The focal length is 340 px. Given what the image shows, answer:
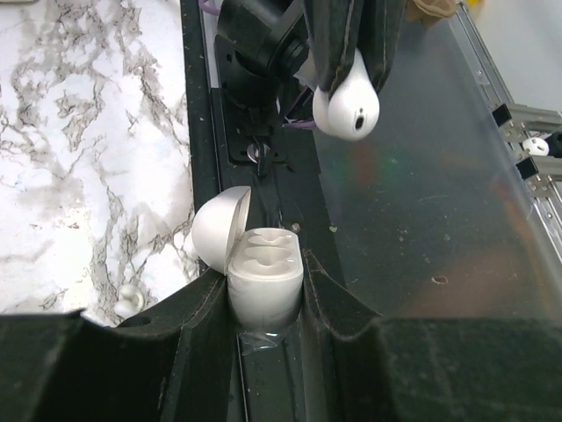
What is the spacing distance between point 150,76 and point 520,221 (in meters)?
0.566

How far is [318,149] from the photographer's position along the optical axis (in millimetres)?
444

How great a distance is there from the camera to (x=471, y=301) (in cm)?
43.0

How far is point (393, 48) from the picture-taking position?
7.8 cm

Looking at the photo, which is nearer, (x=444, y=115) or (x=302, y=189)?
(x=302, y=189)

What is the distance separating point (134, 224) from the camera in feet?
1.081

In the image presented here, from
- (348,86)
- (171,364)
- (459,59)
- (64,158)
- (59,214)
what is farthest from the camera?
(459,59)

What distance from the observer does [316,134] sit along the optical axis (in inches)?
17.89

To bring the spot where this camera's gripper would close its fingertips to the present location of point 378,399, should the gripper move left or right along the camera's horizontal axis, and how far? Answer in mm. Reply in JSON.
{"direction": "right", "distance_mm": 17}

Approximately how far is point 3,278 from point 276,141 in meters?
0.297

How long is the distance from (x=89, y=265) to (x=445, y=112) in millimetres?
567

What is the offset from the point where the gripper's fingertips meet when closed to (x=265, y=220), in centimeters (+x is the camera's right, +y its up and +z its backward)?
(-1.3, 1.3, -23.0)

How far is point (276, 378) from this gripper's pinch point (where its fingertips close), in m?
0.213

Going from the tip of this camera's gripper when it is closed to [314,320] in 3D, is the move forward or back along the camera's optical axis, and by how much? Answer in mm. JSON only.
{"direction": "back", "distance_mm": 72}

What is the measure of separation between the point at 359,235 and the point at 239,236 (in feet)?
1.031

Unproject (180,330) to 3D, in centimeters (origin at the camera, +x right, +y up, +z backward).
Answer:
(-2.0, -2.3, -6.8)

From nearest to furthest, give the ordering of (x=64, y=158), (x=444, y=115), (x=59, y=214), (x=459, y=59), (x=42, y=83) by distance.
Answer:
(x=59, y=214) < (x=64, y=158) < (x=42, y=83) < (x=444, y=115) < (x=459, y=59)

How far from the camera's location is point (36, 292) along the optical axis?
28.0cm

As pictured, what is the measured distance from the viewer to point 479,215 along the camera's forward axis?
499mm

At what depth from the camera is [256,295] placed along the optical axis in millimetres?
98

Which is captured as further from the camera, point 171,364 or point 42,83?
point 42,83

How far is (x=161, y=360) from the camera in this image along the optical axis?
0.053 meters

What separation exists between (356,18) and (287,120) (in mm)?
381

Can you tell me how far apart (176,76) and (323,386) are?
0.433 m

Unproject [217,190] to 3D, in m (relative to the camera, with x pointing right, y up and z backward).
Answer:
(-0.072, 0.027, -0.376)

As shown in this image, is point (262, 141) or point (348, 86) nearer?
point (348, 86)

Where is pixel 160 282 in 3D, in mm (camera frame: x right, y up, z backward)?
(-113, -62, -316)
